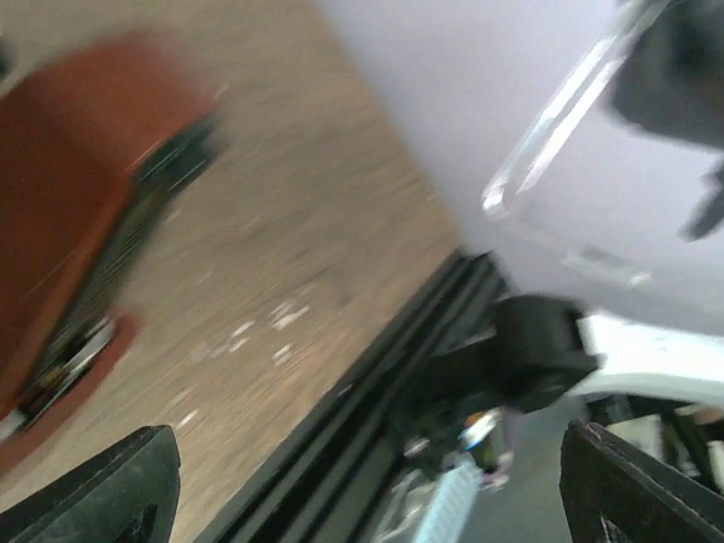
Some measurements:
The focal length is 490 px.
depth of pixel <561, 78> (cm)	62
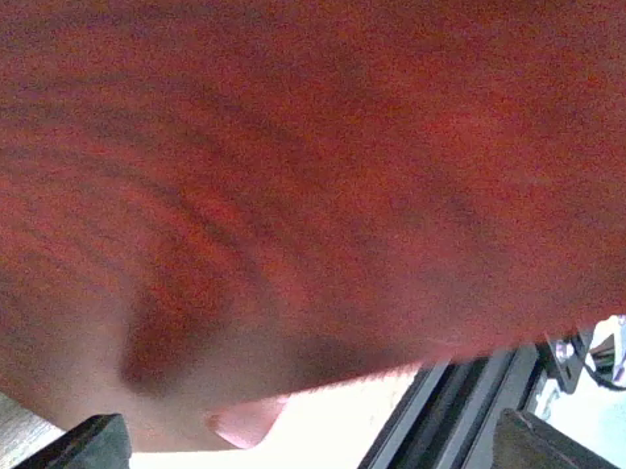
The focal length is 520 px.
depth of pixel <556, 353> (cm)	34
